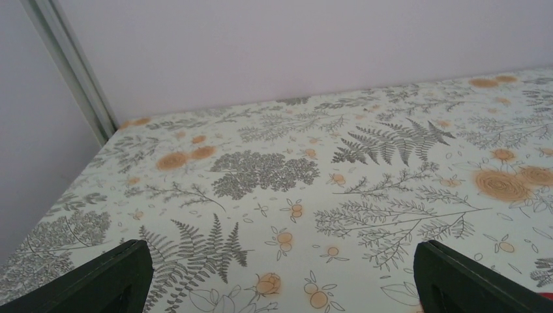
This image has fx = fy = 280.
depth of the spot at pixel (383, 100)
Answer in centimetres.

I'd say 44.3 cm.

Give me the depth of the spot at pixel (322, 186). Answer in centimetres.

It's about 29.3 cm away.

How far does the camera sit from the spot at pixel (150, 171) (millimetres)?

The spot at pixel (150, 171) sits about 353 mm away.

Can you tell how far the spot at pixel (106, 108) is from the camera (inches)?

I'd say 18.8 in.

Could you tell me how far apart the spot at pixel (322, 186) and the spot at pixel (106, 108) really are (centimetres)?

They're about 40.0 cm apart.

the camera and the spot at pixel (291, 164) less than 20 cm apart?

No.

